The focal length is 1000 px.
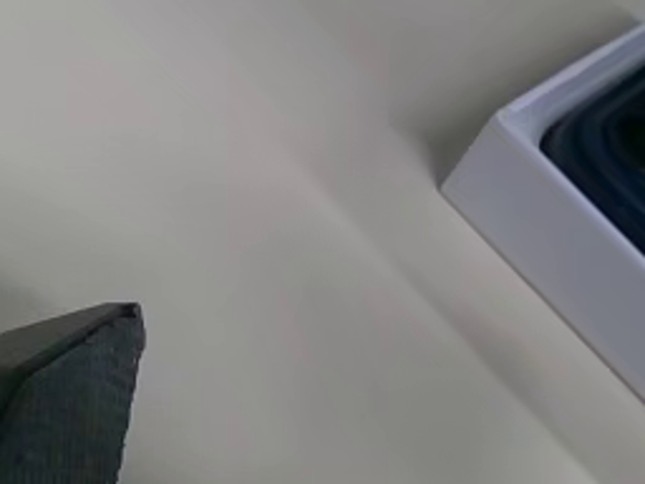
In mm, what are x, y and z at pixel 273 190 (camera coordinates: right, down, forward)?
(-8, -9, 163)

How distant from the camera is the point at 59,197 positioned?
14.4cm

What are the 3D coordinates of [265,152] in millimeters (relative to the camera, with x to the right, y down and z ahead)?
(-9, -15, 167)

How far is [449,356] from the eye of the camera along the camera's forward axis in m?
0.159

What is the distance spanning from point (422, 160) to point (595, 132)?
0.110 feet

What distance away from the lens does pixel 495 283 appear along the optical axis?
172 mm

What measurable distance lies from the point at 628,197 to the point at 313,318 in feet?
0.180

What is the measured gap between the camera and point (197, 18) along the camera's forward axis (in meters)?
0.178

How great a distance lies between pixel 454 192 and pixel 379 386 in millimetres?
43

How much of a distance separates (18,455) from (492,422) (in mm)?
97

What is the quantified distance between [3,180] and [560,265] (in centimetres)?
8.9

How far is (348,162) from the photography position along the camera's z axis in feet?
0.572

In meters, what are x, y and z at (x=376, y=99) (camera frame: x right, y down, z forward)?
(0.011, -0.027, 0.187)

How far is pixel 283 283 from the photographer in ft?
0.501

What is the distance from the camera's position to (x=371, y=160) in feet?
0.582

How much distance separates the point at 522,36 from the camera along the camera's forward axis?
0.713 feet

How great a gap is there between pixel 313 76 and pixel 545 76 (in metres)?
0.057

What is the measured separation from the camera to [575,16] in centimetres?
23.0
